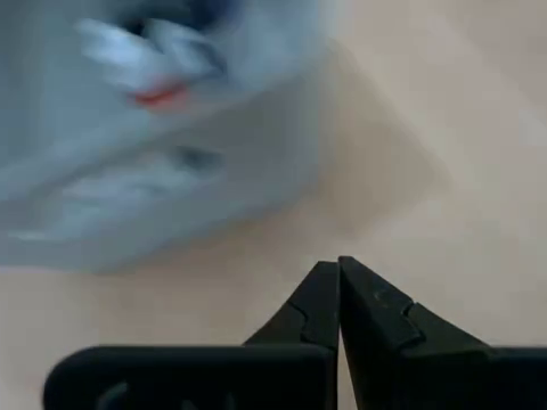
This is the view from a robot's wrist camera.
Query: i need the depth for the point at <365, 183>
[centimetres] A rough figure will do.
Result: 15 cm
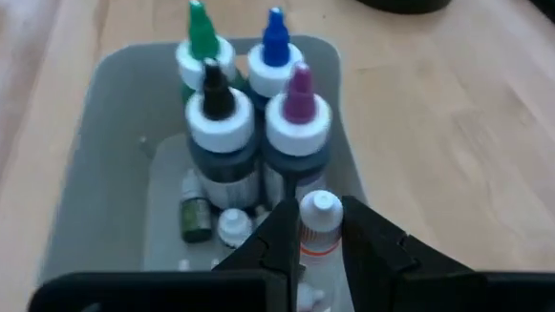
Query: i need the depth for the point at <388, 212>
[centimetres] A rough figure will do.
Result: 22 cm
